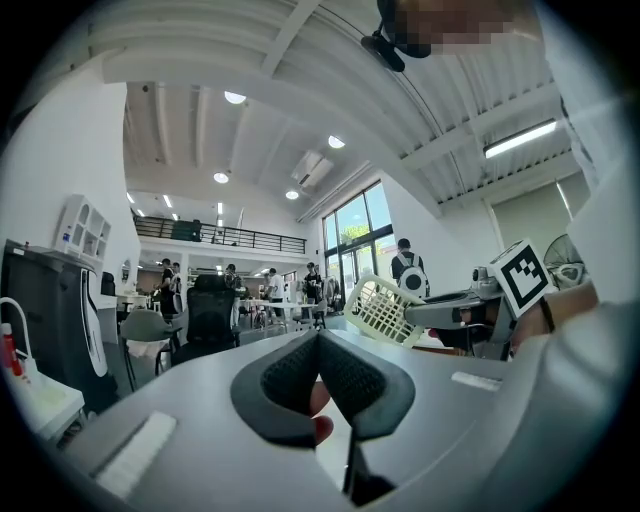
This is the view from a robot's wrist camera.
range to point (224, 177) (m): 4.287
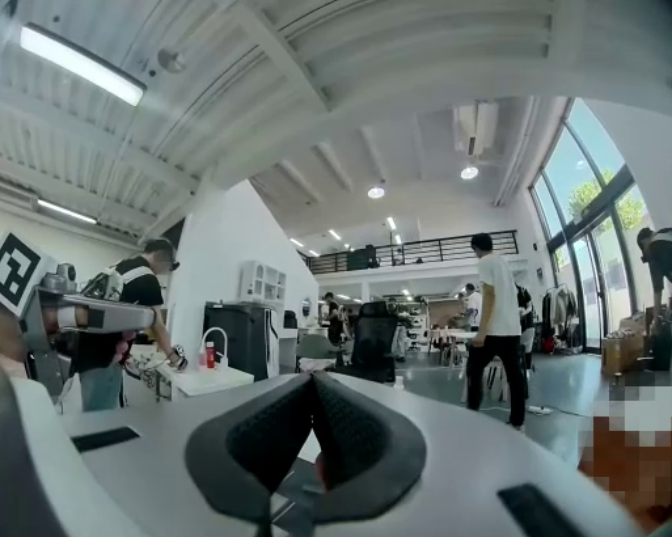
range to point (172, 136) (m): 1.375
